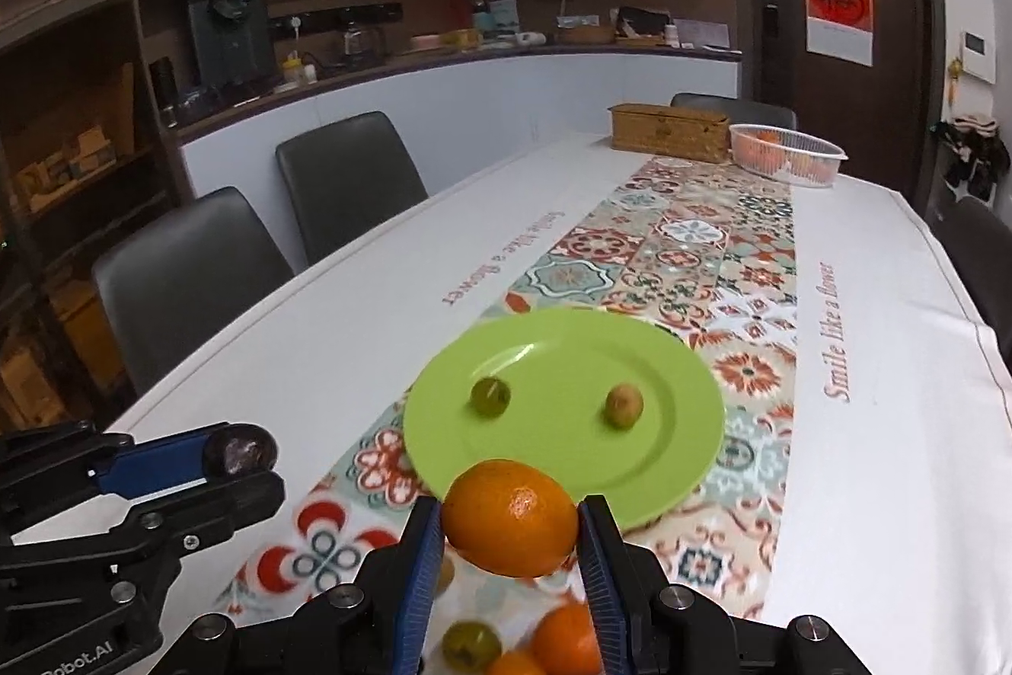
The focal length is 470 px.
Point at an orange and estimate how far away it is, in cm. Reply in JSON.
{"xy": [509, 518], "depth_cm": 10.6}
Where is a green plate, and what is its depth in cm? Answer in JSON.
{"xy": [560, 360], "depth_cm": 37.2}
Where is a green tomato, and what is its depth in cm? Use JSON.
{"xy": [470, 645], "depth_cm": 19.2}
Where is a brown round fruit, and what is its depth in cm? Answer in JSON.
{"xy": [623, 404], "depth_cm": 30.2}
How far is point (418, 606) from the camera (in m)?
0.083
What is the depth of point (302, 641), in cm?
6.2
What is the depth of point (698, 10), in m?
1.437
